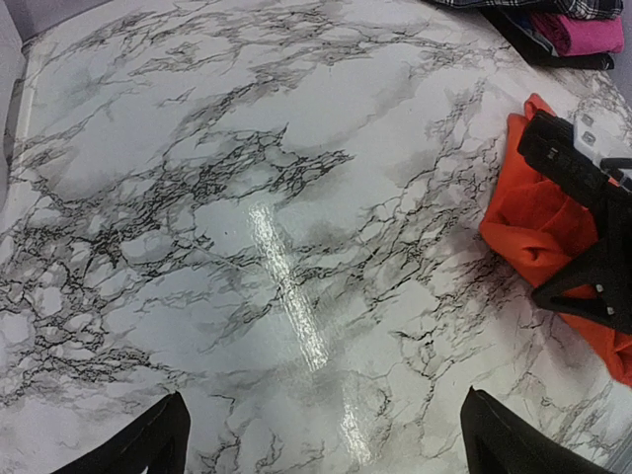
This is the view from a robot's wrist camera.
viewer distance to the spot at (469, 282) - 23.6 centimeters
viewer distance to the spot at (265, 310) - 21.0 centimeters
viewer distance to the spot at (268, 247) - 22.2 centimeters
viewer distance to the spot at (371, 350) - 21.3 centimeters
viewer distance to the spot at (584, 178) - 13.9 centimeters
